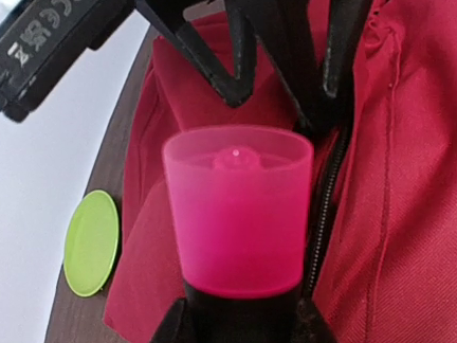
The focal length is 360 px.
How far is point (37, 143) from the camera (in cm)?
50.5
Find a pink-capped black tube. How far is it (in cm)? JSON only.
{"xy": [240, 179], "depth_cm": 6.6}
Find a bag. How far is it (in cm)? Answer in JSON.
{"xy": [439, 276], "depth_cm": 11.8}
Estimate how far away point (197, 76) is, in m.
0.23
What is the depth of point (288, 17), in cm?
10.5
